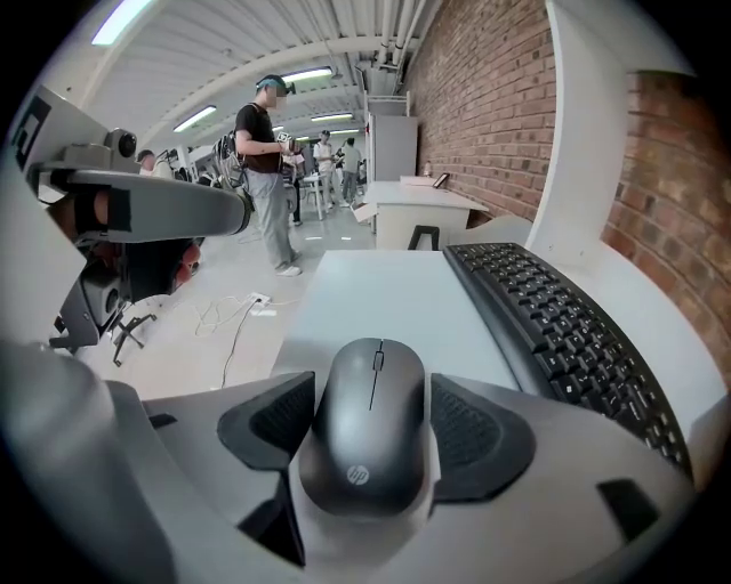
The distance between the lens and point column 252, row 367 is 85.0 cm.
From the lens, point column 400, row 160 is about 173.8 cm away.
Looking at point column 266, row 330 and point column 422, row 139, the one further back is point column 422, row 139.
